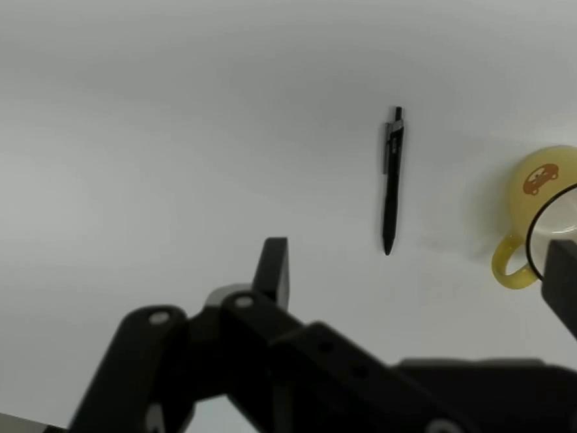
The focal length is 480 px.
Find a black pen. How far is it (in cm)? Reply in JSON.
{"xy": [395, 127], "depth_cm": 40.3}
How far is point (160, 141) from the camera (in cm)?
43.2
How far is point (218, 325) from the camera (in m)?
0.11
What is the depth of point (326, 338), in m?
0.10
